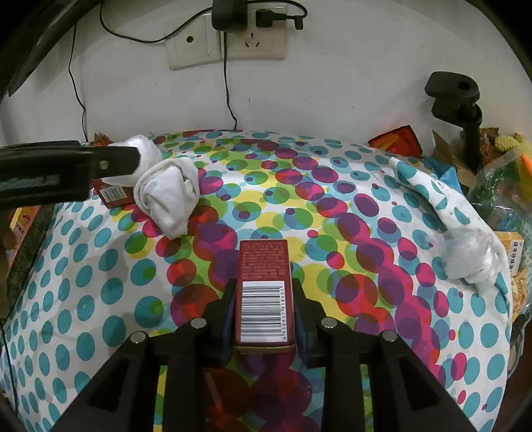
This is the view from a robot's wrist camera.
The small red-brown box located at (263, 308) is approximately 3 centimetres in width.
